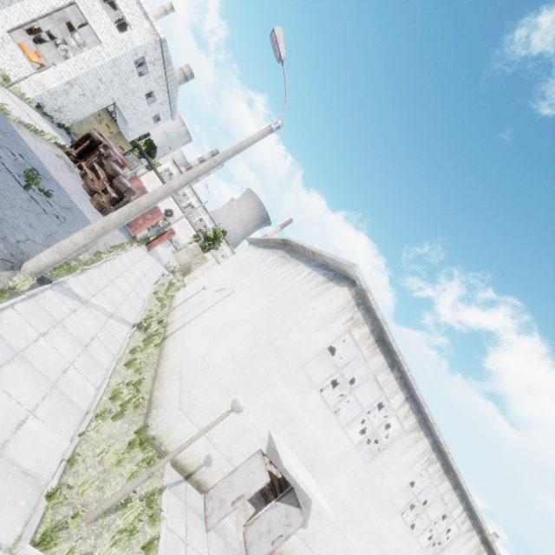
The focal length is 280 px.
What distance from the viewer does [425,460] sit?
11.9 metres

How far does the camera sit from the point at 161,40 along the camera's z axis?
22.0 meters

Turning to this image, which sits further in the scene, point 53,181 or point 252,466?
point 53,181

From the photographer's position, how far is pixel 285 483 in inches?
658

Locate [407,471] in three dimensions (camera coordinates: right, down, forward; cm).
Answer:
(546, 816, 1169)

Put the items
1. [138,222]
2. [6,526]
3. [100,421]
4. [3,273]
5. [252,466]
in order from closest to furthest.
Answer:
[6,526] < [100,421] < [3,273] < [252,466] < [138,222]

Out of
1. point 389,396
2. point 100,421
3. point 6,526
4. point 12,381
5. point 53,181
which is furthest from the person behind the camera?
point 53,181

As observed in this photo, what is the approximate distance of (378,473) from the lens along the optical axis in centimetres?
1119

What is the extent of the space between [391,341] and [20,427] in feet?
32.0

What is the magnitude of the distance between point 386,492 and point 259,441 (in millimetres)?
6629

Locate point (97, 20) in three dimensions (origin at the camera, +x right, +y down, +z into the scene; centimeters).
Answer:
(-1336, -1910, 2061)

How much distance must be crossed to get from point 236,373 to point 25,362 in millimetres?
4994

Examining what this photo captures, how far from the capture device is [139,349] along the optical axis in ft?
37.1

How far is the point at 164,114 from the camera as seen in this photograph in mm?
36312

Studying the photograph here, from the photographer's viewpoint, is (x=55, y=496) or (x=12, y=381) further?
(x=12, y=381)

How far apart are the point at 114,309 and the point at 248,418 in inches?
288

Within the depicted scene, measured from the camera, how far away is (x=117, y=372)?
8.95 m

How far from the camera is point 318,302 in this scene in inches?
362

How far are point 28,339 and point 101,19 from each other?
26.1 m

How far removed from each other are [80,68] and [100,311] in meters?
21.5

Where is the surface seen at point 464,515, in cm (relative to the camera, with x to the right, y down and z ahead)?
(912, 1161, 1354)

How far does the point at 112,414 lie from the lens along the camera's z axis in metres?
7.48
